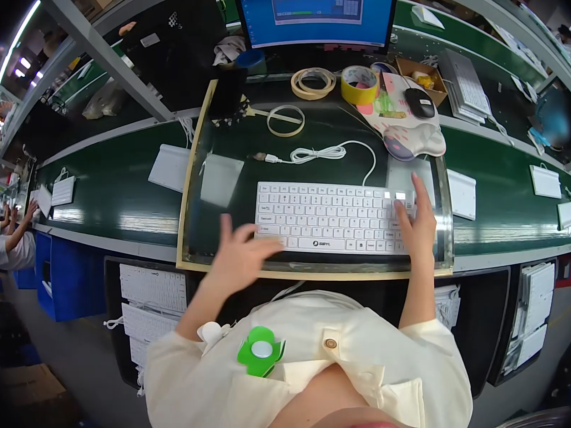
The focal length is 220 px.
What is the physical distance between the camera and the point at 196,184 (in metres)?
0.47

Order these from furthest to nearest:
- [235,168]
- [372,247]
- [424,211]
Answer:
1. [235,168]
2. [372,247]
3. [424,211]

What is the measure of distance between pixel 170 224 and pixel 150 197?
117.6 centimetres

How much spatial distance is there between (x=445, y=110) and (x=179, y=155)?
2.826 feet

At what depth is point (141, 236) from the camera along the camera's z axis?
56.4cm

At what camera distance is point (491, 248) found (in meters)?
0.43

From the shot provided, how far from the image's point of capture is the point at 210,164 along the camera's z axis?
1.667ft

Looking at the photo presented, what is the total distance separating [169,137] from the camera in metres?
1.65

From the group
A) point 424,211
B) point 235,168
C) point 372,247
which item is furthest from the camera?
point 235,168

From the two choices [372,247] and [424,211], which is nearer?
[424,211]

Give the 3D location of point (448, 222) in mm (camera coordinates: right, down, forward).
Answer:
(348, 16, 379)

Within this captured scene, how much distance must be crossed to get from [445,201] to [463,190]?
0.18 metres

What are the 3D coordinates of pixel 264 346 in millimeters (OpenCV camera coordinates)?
(-26, 155, 224)

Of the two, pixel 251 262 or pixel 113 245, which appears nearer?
pixel 251 262

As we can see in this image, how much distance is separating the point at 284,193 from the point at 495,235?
643mm

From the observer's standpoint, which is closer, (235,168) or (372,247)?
(372,247)

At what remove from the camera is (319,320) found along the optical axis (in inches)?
10.61

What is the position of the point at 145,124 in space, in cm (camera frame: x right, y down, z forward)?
(-51.7, -32.8, 64.3)

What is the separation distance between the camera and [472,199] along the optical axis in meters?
0.46

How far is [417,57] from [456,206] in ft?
1.90

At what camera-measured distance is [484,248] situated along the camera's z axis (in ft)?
1.44

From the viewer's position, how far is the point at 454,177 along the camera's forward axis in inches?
18.47

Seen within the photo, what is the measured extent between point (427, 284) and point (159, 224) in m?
0.66
